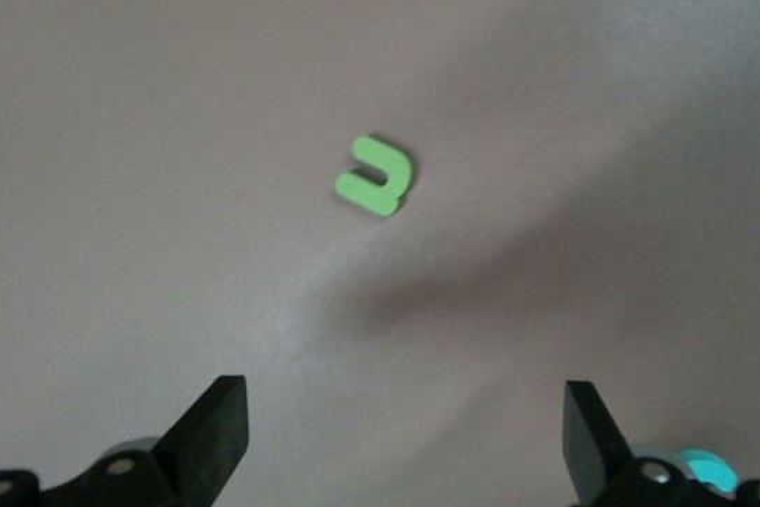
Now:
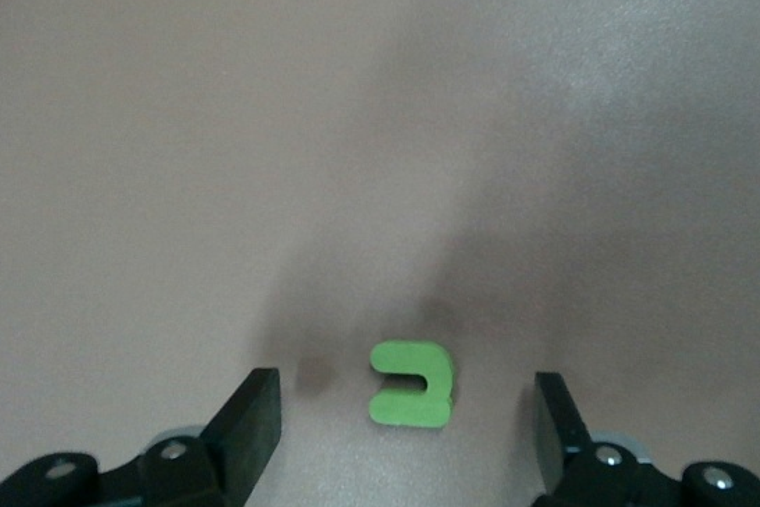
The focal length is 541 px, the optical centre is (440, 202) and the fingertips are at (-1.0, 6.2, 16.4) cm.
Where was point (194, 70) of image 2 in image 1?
out of view
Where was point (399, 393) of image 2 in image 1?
[363, 180]
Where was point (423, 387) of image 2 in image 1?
[383, 182]
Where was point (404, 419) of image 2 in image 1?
[359, 201]
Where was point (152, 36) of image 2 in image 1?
out of view
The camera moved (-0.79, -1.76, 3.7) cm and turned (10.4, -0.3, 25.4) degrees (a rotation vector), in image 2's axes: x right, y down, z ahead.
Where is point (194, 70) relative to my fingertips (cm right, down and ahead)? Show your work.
In image 1: out of view, so can't triangulate
Depth by eye ≈ 18.5 cm
Right of the camera = (x - centre x) * depth / focal length = (194 - 440) * 18.5 / 541 = -8.4 cm
Down from the camera = (y - centre y) * depth / focal length = (70 - 202) * 18.5 / 541 = -4.5 cm
From the fingertips = (right, down, depth) - fingertips = (-8.4, -4.5, 18.5) - (-1.0, 6.2, 16.4) = (-7.4, -10.7, 2.1) cm
Would closing now pinch that exact spot? no
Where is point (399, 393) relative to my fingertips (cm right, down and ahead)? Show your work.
In image 1: (363, 180)
Lens distortion: small
Without the rotation = (363, 180) rotated by (-10.4, 0.3, -25.4) degrees = (384, 311)
Parallax in y = 311 - 393 = -82 px
Pixels from centre = 311 - 202 = 109 px
Depth = (focal length * move down - pixels from centre * move ahead) / parallax = (541 * (-1.76) - 109 * 3.7) / (-82) = (-952.16 - 403.3) / (-82) = -1355.46 / (-82) = 16.5 cm
Right of the camera = (x - centre x) * depth / focal length = (399 - 440) * 16.5 / 541 = -1.3 cm
Down from the camera = (y - centre y) * depth / focal length = (393 - 202) * 16.5 / 541 = 5.8 cm
From the fingertips = (right, down, depth) - fingertips = (-1.3, 5.8, 16.5) - (-1.0, 6.2, 16.4) = (-0.3, -0.4, 0.1) cm
Would closing now pinch that exact spot? yes
